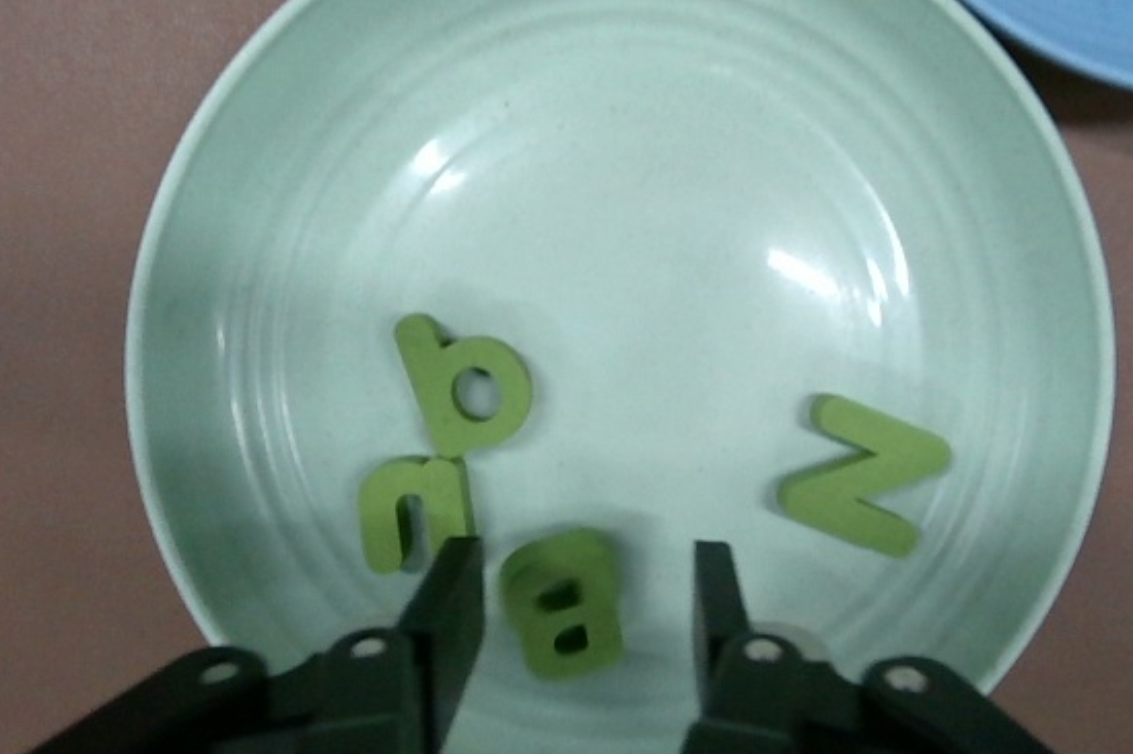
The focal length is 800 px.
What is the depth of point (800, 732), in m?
0.097
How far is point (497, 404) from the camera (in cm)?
17.8
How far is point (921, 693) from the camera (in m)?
0.105
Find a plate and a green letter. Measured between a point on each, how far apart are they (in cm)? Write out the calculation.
Plate: pixel (651, 73), depth ≈ 18.0 cm
Green letter: pixel (557, 596), depth ≈ 17.7 cm
Difference across the image ≈ 11.9 cm
Depth difference = 18.0 − 17.7 = 0.3 cm
Distance = √(difference across the image² + depth difference²) = √(11.9² + 0.3²) = 11.9 cm
